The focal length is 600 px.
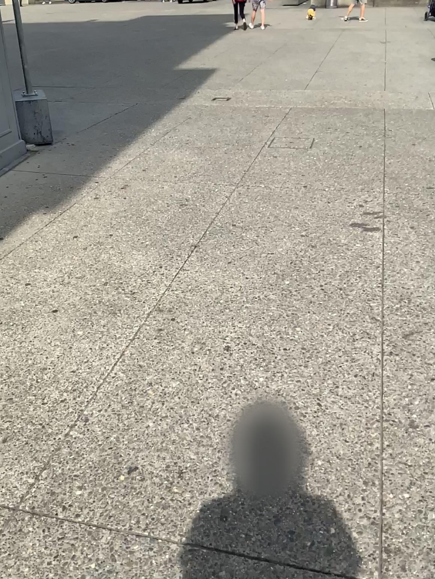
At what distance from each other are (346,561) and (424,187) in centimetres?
338

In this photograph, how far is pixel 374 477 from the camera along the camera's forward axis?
199 cm

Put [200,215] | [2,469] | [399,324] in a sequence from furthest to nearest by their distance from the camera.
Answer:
[200,215], [399,324], [2,469]

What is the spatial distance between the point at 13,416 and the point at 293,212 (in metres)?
2.47

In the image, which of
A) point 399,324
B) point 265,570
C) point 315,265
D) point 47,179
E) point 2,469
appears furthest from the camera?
point 47,179

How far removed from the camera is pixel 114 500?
1.93m

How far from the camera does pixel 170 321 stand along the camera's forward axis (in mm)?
2910

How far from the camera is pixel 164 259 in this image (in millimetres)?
3524

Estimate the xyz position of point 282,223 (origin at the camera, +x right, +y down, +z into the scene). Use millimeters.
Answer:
(430, -439, 3960)

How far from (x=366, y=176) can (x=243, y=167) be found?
1.00 meters

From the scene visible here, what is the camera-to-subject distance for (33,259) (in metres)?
3.57

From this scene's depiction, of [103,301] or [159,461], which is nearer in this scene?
[159,461]

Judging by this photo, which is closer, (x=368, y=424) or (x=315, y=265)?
(x=368, y=424)

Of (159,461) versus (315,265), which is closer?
(159,461)

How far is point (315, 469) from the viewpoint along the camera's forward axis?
2.03 metres

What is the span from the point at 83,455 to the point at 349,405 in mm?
1018

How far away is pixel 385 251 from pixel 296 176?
1429 mm

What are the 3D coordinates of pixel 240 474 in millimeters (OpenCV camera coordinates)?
(76, 626, 2019)

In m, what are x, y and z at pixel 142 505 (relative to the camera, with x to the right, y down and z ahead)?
(-0.24, 0.69, 1.90)

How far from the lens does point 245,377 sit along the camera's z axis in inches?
98.7

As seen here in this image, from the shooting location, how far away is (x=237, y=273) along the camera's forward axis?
334cm

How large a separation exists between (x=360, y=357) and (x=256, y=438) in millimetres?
684

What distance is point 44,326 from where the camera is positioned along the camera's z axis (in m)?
2.89
